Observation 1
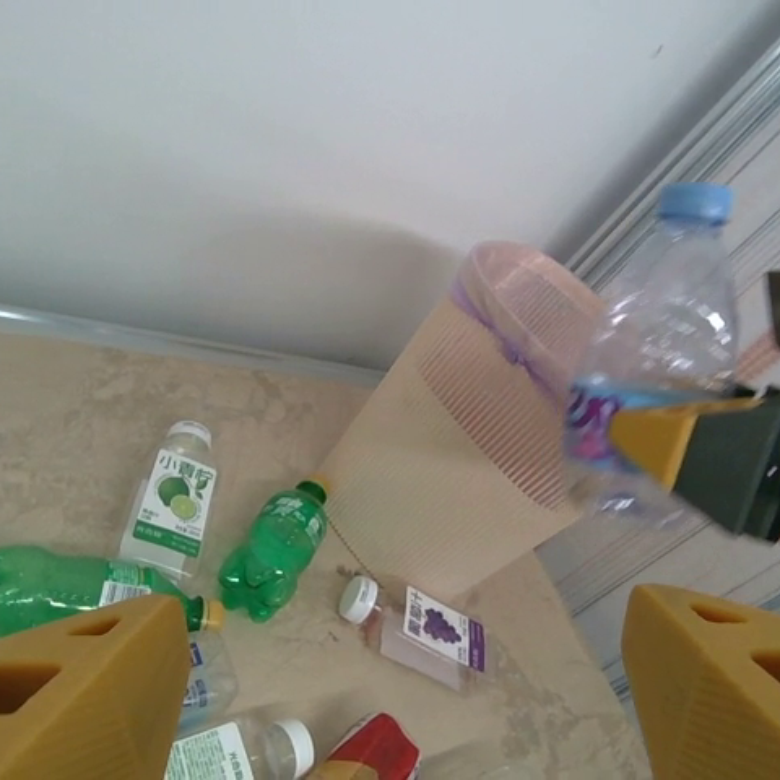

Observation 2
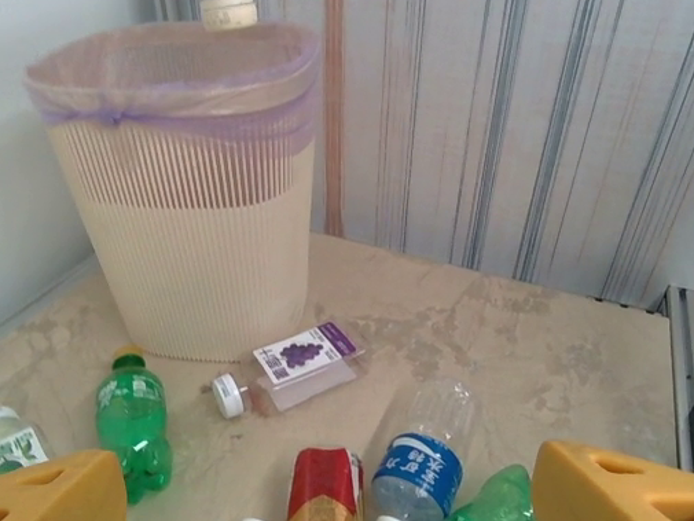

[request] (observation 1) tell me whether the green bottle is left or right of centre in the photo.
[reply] Left.
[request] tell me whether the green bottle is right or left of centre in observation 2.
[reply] Left.
